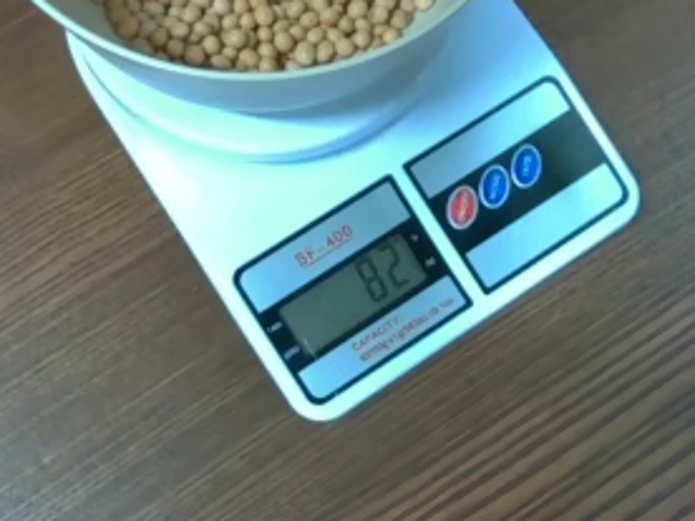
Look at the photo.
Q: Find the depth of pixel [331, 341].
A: 28.5 centimetres.
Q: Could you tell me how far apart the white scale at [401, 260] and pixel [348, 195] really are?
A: 3.0 centimetres.
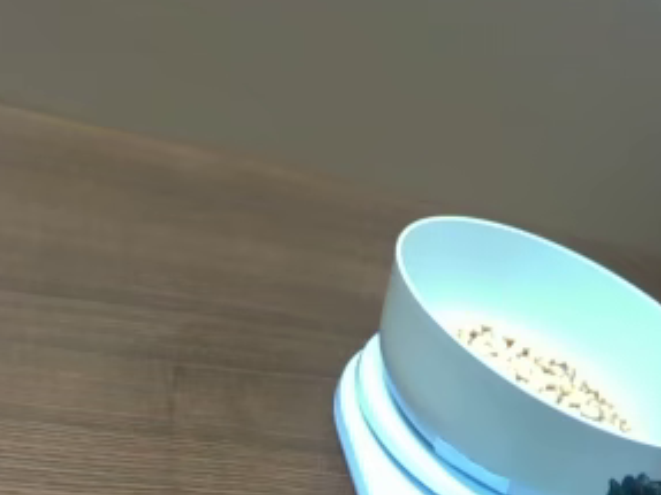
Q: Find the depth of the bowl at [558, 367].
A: 41.7 centimetres.
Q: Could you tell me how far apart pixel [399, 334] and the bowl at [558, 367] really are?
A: 13.3 centimetres.
